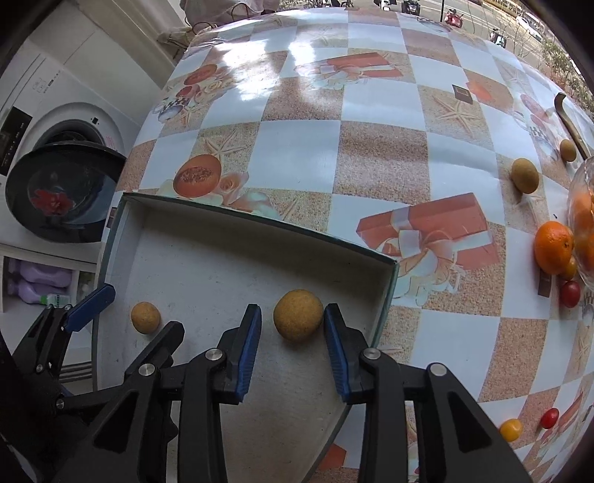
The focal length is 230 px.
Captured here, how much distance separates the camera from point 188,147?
0.607ft

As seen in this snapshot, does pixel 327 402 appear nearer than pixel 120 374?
Yes

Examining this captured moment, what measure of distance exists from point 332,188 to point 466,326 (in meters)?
0.127

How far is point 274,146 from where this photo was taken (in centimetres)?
16.0

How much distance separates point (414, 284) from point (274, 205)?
0.104 m

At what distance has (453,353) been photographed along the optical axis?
0.107 meters

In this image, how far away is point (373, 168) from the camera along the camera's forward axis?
0.139 metres

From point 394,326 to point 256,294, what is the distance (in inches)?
3.43

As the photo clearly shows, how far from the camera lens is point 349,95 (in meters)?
0.152

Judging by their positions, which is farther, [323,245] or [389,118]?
[389,118]

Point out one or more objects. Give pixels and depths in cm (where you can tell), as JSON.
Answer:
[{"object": "shallow white box", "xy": [208, 230], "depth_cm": 15.6}, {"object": "open door", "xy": [62, 193]}]

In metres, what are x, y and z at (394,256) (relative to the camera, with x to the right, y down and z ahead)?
(0.062, 0.001, 0.127)

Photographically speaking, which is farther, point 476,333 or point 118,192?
point 118,192

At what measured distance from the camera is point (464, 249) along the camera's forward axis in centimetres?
11.5

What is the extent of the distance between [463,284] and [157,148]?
0.992 ft

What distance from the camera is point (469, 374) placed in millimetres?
100

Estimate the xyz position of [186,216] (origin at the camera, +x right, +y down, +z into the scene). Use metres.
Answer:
(-0.079, -0.028, 0.158)

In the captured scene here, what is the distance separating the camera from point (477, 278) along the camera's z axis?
0.361ft
